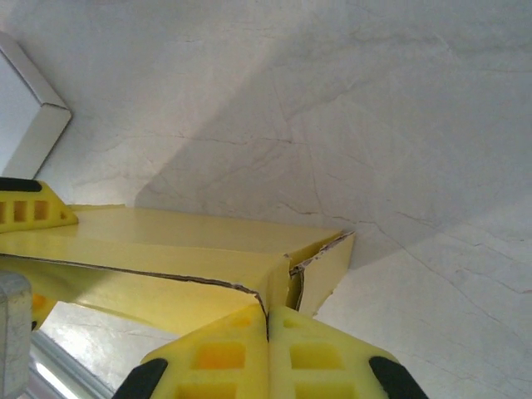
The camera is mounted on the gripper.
<question>Measured only along the gripper's pointing direction, how far away from the fingertips is the white box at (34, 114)?
a) 4 inches b) 10 inches</question>
<answer>b)</answer>
<question>lateral/vertical alignment correction for the white box
a) left by 9 inches and up by 0 inches b) right by 9 inches and up by 0 inches</question>
<answer>a)</answer>
